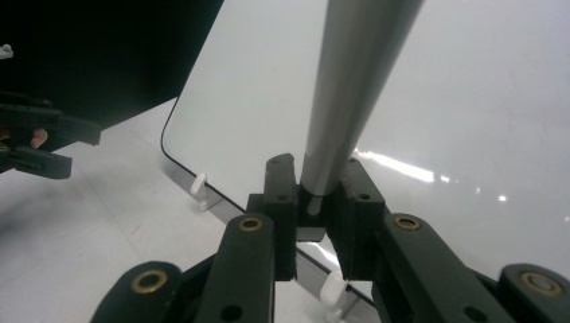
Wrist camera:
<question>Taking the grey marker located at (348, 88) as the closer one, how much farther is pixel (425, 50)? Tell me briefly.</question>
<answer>By about 142 mm.</answer>
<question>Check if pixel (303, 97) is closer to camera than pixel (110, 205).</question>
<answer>Yep.</answer>
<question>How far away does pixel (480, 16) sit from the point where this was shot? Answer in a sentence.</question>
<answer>The camera is 179 mm from pixel (480, 16).</answer>
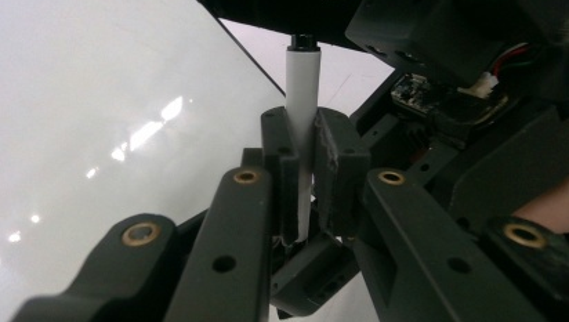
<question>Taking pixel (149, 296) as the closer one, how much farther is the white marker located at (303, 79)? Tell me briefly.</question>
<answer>By about 50 mm.</answer>
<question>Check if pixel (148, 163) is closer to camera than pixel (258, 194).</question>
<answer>Nope.</answer>
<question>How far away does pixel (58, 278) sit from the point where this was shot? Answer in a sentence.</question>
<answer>The camera is 151 mm from pixel (58, 278).</answer>
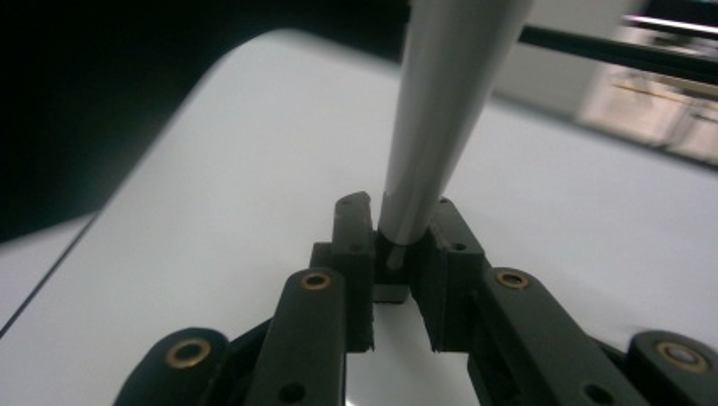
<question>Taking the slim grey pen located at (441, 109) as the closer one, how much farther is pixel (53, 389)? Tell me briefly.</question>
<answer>By about 98 mm.</answer>
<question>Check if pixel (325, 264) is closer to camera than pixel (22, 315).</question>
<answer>Yep.</answer>
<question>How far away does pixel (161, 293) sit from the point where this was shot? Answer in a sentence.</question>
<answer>The camera is 150 mm from pixel (161, 293).</answer>
